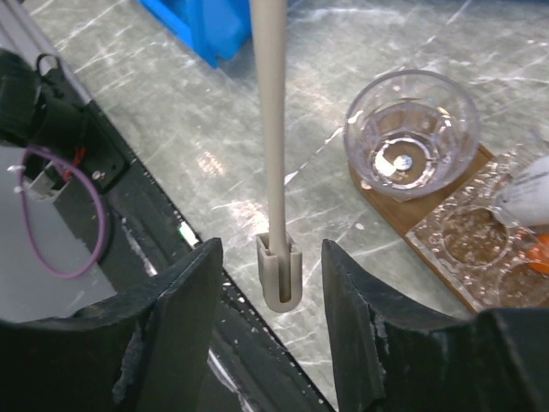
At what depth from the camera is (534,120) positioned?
1.007 feet

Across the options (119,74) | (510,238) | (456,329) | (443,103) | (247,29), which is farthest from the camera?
(119,74)

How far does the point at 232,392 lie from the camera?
0.36 metres

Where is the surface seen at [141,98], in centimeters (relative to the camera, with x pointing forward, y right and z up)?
(45.1, -16.6, 13.5)

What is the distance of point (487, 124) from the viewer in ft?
1.05

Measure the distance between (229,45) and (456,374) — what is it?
412mm

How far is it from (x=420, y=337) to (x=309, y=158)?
333 millimetres

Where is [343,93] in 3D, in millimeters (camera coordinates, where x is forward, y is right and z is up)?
(366, 71, 115)

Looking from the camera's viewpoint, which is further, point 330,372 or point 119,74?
point 119,74

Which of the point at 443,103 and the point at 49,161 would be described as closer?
the point at 443,103

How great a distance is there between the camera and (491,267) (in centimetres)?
21.2

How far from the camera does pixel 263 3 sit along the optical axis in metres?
0.10

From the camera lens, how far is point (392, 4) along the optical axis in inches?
14.23

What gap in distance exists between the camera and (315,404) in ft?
1.10

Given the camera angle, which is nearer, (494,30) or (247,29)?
(494,30)

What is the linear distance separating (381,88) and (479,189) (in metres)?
0.09

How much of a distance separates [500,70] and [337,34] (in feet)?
0.53

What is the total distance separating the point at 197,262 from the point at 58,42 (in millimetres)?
550

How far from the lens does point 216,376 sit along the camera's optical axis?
1.206 ft

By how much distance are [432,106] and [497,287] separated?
0.13 m

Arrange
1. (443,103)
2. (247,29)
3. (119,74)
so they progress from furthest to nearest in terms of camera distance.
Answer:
(119,74)
(247,29)
(443,103)

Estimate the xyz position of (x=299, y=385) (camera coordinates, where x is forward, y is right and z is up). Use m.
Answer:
(0.343, 0.024, -0.172)

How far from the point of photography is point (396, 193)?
24.4 centimetres
